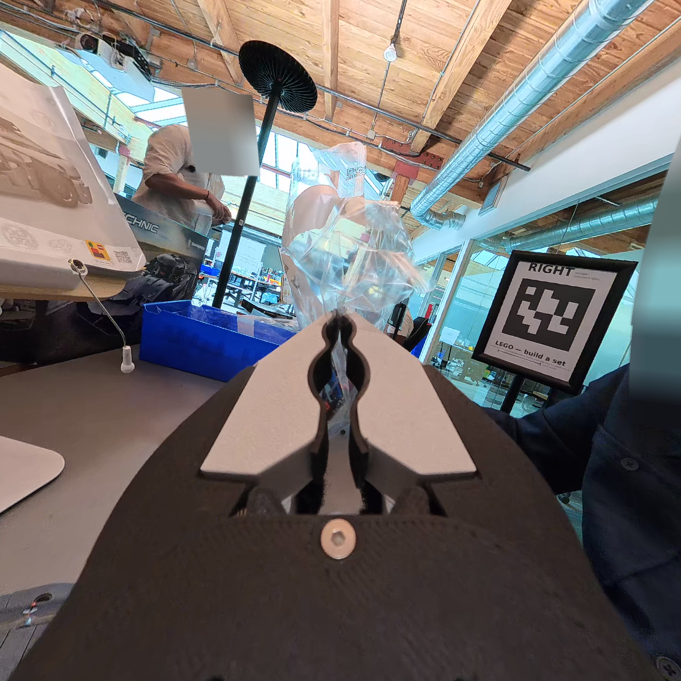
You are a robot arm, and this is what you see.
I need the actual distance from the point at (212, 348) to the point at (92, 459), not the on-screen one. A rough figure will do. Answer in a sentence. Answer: Between the point at (212, 348) and the point at (92, 459), the distance is 27 centimeters.
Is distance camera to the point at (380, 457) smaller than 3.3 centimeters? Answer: Nope.
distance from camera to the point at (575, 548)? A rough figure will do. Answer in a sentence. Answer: The z-distance from the camera to the point at (575, 548) is 5 centimeters.
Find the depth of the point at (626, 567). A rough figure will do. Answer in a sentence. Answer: The z-distance from the camera to the point at (626, 567) is 25 centimeters.
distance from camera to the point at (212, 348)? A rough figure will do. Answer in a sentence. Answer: The camera sees the point at (212, 348) at a depth of 52 centimeters.
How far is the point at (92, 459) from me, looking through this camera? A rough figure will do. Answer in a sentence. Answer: The distance from the camera to the point at (92, 459) is 27 centimeters.
